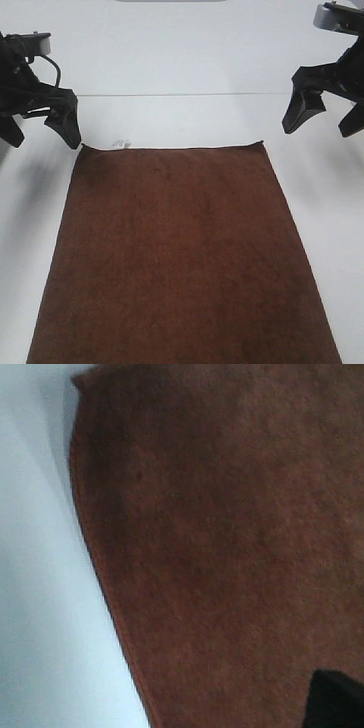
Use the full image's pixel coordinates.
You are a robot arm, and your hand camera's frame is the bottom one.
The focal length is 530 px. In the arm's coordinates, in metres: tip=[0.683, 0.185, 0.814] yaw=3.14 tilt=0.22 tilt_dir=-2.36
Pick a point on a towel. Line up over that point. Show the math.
Towel: pixel (272, 584)
Going straight down, the gripper lands at: (70, 607)
Offset right in the image: about 0.083 m
Offset up in the image: about 0.007 m
Image right, in the arm's axes = (cos(yaw), sin(yaw)) = (cos(3.14), sin(3.14)) = (-1.000, 0.002)
Image up, in the arm's axes = (-sin(yaw), cos(yaw)) = (-0.002, -1.000)
Move = offset right * image right + offset up * image up = 0.083 * (-1.000, 0.002) + 0.007 * (-0.002, -1.000) = (-0.083, -0.007) m
New position = tip + move = (0.683, 0.185) + (-0.083, -0.007) = (0.600, 0.178) m
Length of the move = sqrt((-0.083)^2 + (-0.007)^2) = 0.083 m
Lined up already (within 0.02 m)? 0.083 >= 0.02, so no
